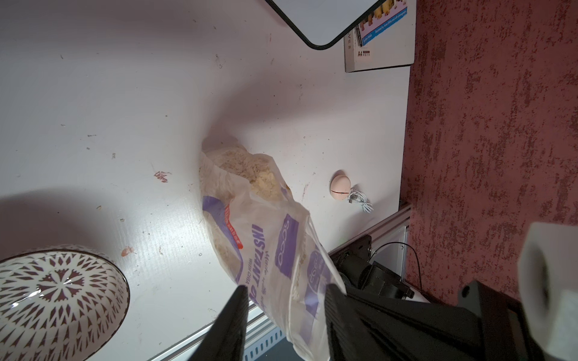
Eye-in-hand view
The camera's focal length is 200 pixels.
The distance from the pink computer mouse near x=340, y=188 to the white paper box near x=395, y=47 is 12.3 inches.
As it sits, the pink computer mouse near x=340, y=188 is 0.7 inches tall.
